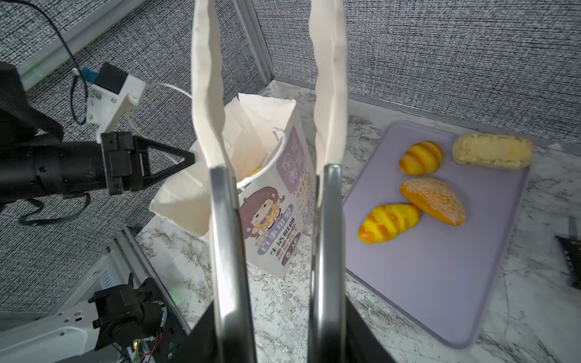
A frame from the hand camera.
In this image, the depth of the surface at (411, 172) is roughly 0.446 m.
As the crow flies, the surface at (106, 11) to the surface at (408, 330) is 0.828 m.
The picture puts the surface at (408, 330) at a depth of 0.339 m.
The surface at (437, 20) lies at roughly 0.411 m from the camera.
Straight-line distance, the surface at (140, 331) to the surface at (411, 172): 0.636 m.
